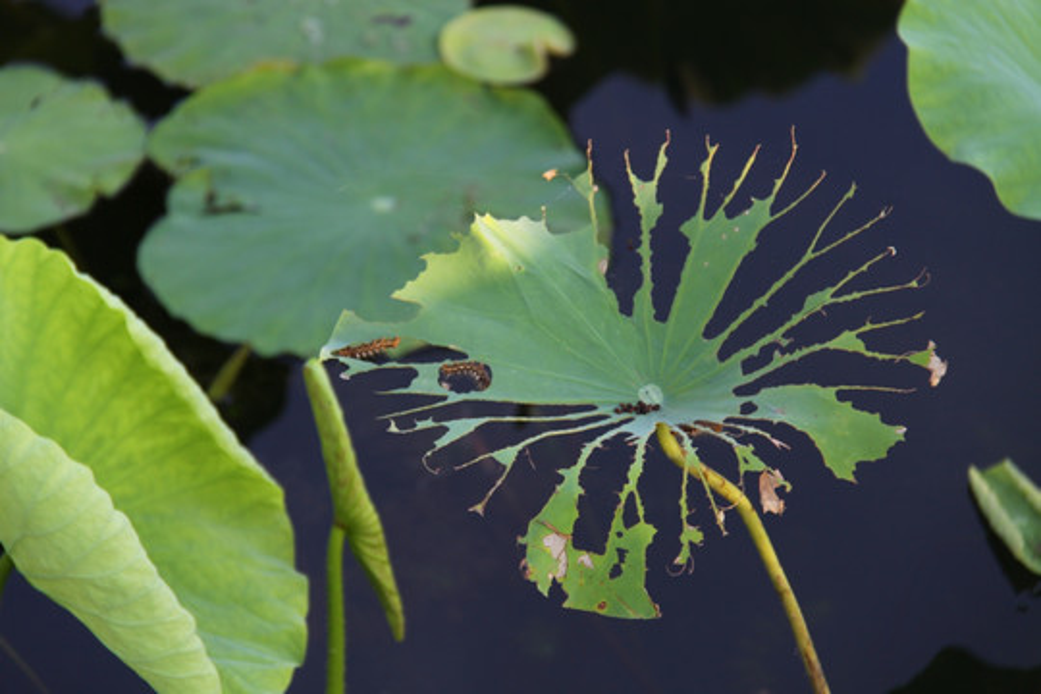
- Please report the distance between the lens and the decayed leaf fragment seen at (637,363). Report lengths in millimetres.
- 1080 millimetres from the camera.
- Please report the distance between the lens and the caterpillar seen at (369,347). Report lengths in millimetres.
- 1086 millimetres from the camera.
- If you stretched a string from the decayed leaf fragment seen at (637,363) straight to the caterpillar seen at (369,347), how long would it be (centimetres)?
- About 15.4 centimetres apart.
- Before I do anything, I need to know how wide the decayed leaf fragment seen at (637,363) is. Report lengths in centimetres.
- About 33.4 centimetres.
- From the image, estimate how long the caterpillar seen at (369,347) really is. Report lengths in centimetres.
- About 3.8 centimetres.
